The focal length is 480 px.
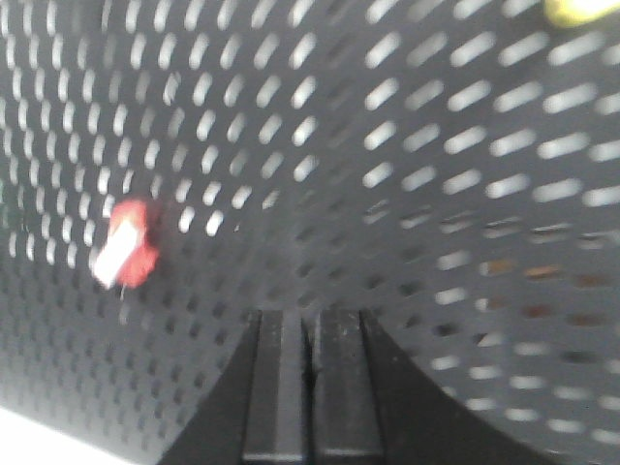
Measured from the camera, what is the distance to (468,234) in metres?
0.187

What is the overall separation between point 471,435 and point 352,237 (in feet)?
0.466

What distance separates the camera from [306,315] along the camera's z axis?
22.5 centimetres

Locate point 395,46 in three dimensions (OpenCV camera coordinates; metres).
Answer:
(0.032, -0.063, 0.178)

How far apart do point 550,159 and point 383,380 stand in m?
0.125

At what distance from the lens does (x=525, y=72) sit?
165 millimetres

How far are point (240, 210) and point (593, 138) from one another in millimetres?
144

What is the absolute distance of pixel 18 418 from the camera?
359mm

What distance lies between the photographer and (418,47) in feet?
0.575

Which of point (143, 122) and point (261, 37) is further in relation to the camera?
point (143, 122)

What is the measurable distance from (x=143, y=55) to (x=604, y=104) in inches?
7.41

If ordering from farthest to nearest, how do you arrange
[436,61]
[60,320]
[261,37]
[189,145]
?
[60,320] > [189,145] > [261,37] > [436,61]

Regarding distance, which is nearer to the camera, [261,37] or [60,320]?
[261,37]

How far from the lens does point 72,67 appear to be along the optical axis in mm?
242

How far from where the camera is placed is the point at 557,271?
17.9cm

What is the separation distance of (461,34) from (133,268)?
0.621ft

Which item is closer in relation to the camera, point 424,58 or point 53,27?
point 424,58

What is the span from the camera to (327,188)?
20.4 cm

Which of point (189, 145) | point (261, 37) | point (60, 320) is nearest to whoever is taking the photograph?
point (261, 37)

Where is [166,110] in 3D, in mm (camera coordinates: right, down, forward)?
(-67, -50, 226)

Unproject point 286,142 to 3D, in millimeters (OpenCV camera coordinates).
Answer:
(-10, -32, 206)

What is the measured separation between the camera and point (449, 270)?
7.63 inches

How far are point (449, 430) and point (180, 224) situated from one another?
19.6 cm
